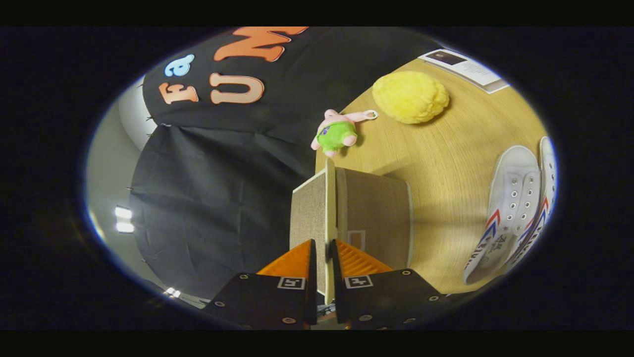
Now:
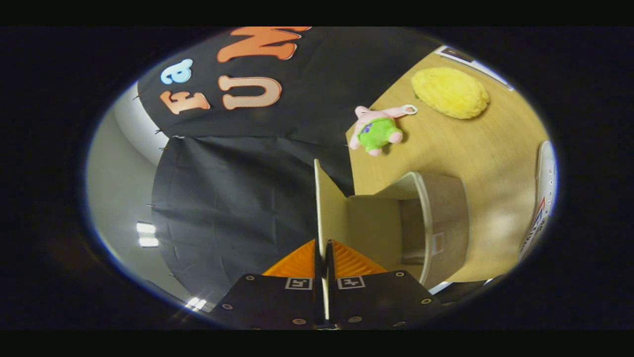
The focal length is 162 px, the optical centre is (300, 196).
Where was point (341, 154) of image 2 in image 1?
[307, 154]
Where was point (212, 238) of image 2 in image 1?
[183, 223]
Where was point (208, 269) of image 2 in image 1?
[178, 253]
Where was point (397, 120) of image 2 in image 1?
[358, 124]
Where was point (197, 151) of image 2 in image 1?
[180, 140]
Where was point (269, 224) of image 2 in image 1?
[236, 215]
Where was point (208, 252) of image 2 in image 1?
[179, 236]
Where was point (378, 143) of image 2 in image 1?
[334, 145]
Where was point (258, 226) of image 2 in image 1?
[226, 216]
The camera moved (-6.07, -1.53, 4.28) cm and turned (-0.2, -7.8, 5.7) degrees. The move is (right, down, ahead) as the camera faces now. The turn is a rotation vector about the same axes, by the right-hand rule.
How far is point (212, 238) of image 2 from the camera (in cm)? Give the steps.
Same point in image 1: (183, 223)
Lens distortion: too large to triangulate
Depth by eye ~ 64.4 cm
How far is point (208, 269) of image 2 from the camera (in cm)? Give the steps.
Same point in image 1: (178, 253)
Lens distortion: too large to triangulate
Depth by eye ~ 62.6 cm
